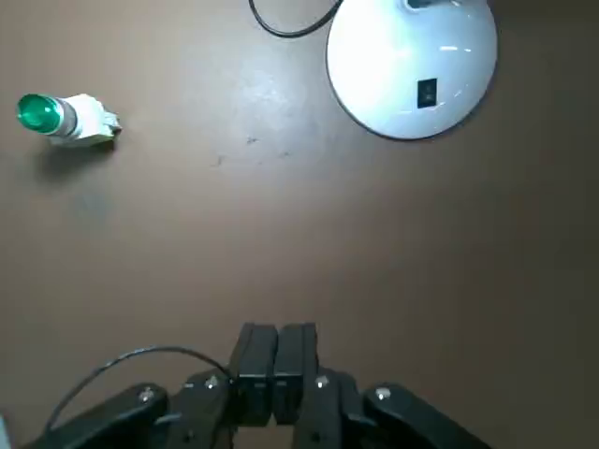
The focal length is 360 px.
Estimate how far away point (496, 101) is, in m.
0.311
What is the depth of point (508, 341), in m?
0.346
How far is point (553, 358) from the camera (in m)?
0.349
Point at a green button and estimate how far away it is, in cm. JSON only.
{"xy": [40, 113], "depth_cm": 23.6}
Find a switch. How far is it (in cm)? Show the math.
Location: (426, 93)
Edges: (427, 79), (427, 107)
Apparent span = 107 − 79 = 28 px
Physical span ≈ 2.2 cm
Depth = focal length × physical span ÷ apparent span = 360 × 2.2 ÷ 28 = 28.3 cm
